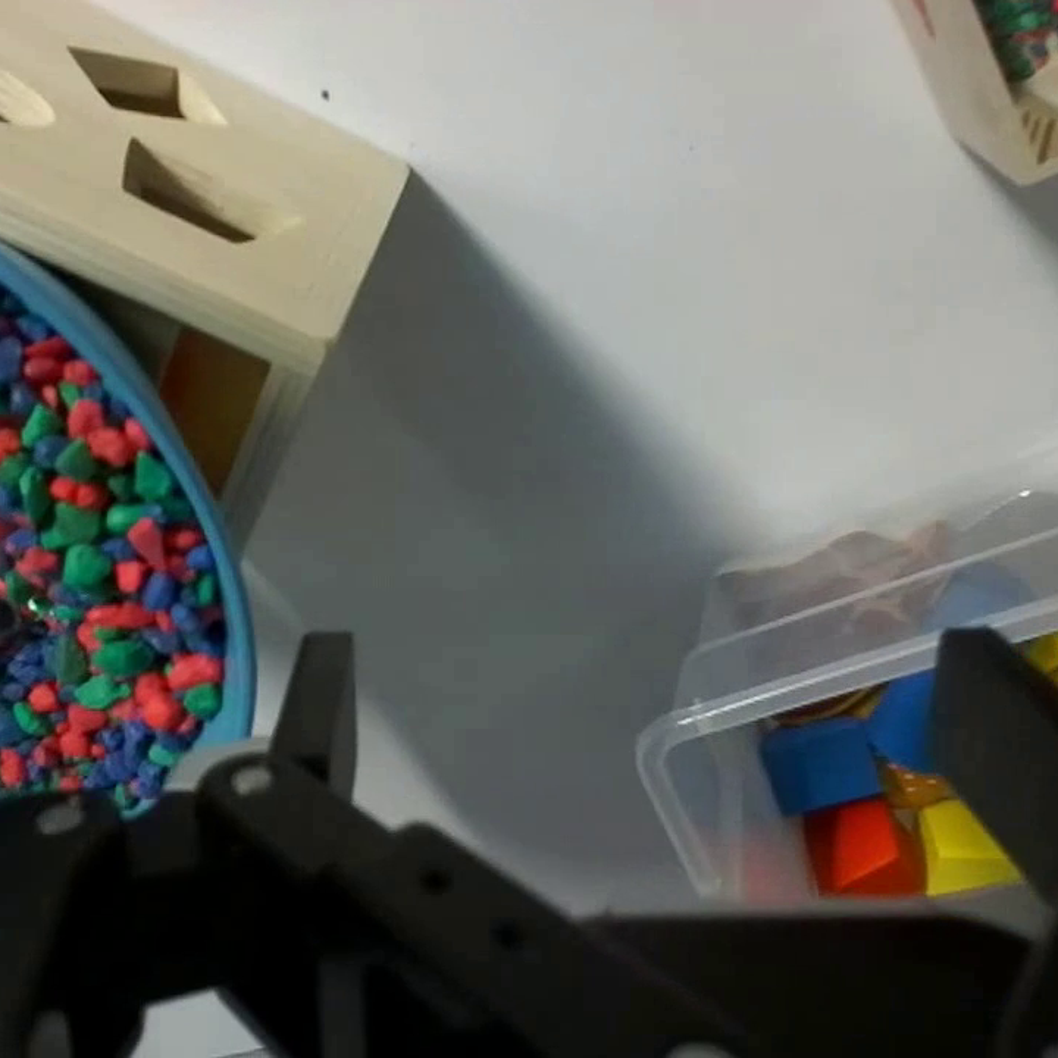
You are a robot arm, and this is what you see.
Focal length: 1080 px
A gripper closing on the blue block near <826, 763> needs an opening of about 3.6 centimetres.
